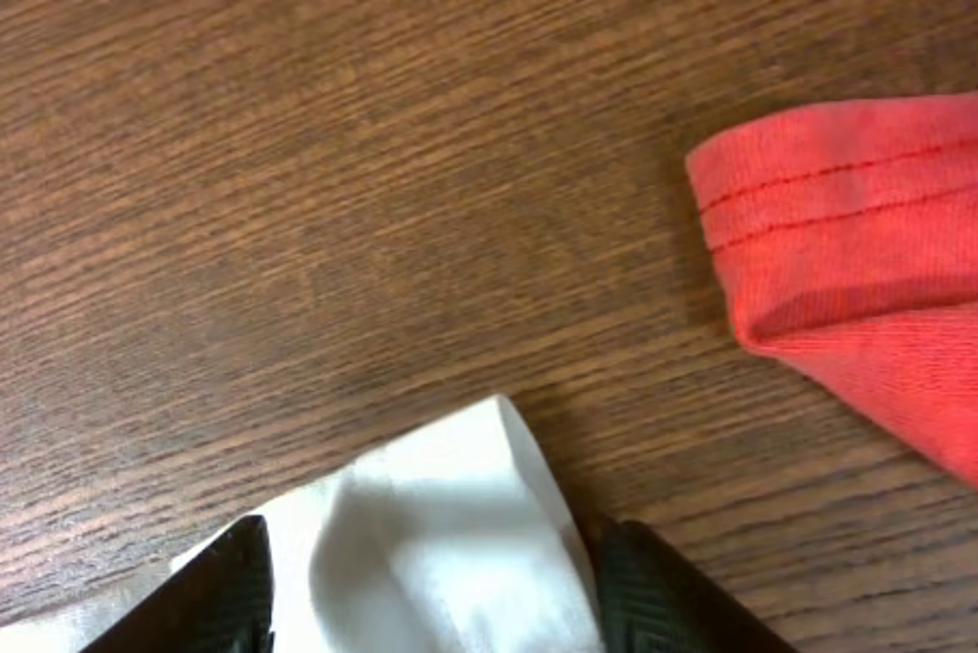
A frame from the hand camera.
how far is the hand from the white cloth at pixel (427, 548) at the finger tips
Distance is 1.2 cm.
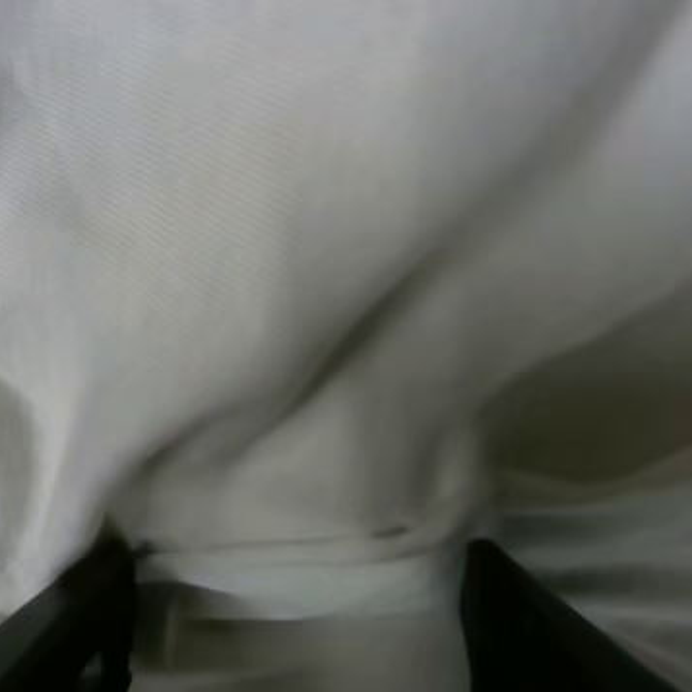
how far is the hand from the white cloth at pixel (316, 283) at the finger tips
Distance is 4.4 cm.
